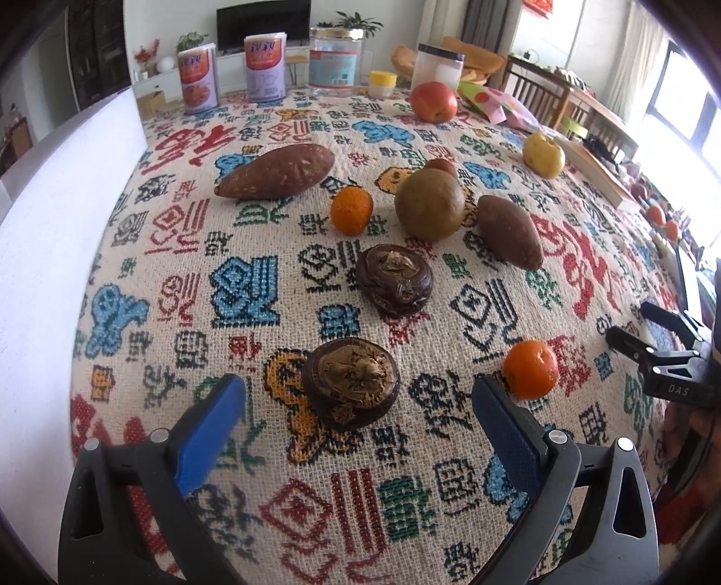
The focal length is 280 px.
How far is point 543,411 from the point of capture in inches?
5.03

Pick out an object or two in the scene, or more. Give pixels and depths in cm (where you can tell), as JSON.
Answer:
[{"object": "green fruit", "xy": [431, 204], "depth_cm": 16.1}, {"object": "window", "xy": [676, 108]}]

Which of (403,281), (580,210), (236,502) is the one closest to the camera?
(236,502)

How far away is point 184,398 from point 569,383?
22.8cm

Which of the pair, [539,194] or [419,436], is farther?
[539,194]

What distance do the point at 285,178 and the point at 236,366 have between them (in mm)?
130

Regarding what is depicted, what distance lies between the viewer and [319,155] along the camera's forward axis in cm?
18.2

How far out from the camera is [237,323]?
0.468ft

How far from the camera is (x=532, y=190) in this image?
269 mm

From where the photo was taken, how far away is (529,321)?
0.530 feet

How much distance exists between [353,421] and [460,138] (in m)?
0.372

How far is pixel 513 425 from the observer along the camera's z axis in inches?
2.88

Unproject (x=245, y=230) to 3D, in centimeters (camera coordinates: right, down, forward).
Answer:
(-7.8, -4.7, 18.2)

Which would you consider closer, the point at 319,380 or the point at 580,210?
the point at 319,380

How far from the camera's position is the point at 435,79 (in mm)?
359

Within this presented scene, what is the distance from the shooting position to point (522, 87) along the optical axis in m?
1.405

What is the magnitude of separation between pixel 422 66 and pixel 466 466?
53.9 cm

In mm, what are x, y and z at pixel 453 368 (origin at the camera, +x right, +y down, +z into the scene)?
(51, 38, 139)
